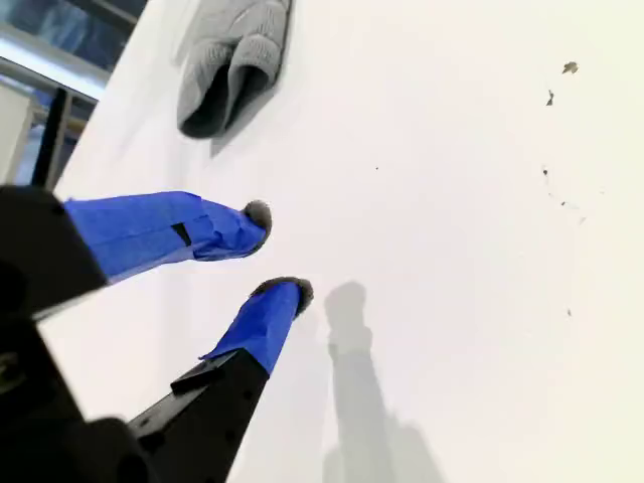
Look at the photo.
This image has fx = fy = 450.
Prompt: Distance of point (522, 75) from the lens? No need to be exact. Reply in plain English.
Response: Judging by eye, point (522, 75) is 130 mm from the camera.

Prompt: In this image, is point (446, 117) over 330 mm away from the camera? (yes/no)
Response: No.

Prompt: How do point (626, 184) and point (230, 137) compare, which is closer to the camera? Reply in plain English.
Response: Of point (626, 184) and point (230, 137), nearest the camera position is point (626, 184).

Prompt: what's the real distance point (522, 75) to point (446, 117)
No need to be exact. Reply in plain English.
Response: distance from point (522, 75) to point (446, 117) is roughly 26 mm

